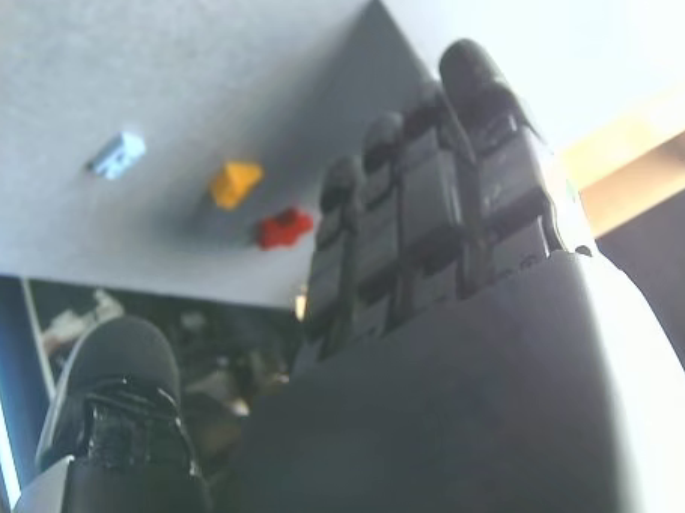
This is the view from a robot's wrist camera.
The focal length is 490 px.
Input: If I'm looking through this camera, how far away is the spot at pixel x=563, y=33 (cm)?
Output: 24.9
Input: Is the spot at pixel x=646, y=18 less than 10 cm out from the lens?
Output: No.
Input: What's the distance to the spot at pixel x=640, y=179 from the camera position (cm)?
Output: 40.1
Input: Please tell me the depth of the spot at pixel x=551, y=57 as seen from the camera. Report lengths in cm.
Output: 24.9
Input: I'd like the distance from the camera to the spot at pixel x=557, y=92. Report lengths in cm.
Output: 24.4
